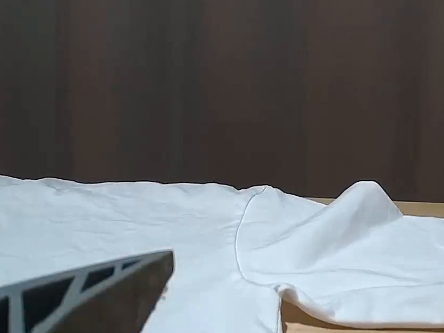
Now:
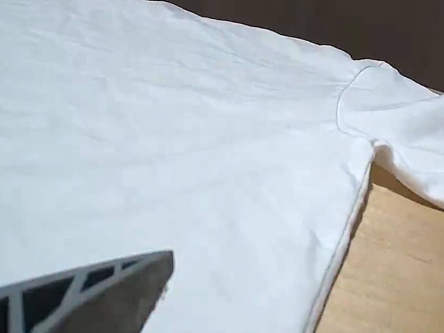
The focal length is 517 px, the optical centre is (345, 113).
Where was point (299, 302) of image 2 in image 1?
out of view
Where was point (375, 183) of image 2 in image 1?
[288, 322]
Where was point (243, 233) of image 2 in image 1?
out of view
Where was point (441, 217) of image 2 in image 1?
out of view
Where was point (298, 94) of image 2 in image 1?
[196, 249]
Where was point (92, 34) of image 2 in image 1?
out of view
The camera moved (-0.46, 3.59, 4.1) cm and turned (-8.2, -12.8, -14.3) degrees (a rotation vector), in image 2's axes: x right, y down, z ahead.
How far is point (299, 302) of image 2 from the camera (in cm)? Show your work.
Match in image 1: out of view, so can't triangulate
Estimated depth ≈ 15.8 cm
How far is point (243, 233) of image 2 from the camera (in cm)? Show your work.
Match in image 1: out of view, so can't triangulate
Estimated depth ≈ 18.3 cm
